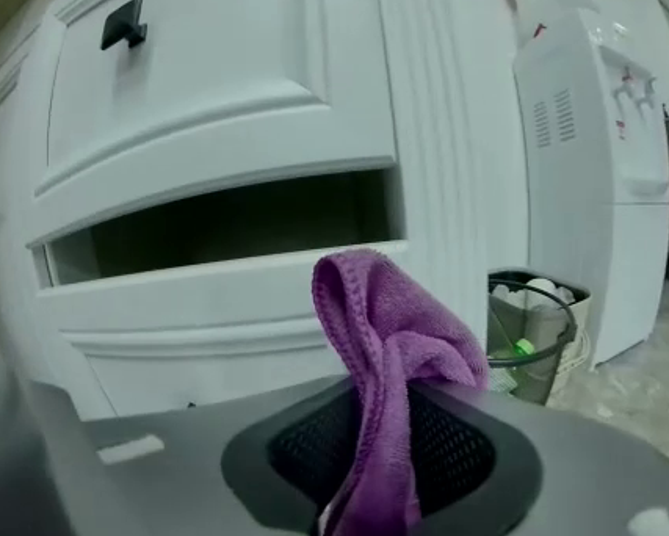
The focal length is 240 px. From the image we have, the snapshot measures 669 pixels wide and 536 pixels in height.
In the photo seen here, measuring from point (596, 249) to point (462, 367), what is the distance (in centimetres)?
52.2

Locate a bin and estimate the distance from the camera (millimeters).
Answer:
[528, 326], 300 millimeters

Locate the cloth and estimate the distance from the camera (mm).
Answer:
[373,459], 82 mm

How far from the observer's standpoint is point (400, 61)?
0.099 meters

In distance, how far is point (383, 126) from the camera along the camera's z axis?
10.6 centimetres

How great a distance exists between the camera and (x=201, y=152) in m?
0.109

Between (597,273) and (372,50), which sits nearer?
(372,50)

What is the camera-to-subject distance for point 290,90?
0.102 metres

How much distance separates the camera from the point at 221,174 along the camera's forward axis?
111 mm

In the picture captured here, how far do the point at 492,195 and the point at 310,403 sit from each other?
0.641 metres

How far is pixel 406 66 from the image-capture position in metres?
0.100

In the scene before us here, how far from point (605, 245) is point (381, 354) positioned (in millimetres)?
542

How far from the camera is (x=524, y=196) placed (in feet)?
1.633

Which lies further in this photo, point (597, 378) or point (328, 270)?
point (597, 378)

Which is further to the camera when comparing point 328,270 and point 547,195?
point 547,195

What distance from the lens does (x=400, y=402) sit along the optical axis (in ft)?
0.282

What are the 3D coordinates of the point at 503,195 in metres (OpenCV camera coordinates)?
(0.437, -0.195, 0.504)

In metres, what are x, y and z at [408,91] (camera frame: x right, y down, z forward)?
(0.035, -0.094, 0.103)

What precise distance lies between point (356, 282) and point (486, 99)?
68.3cm
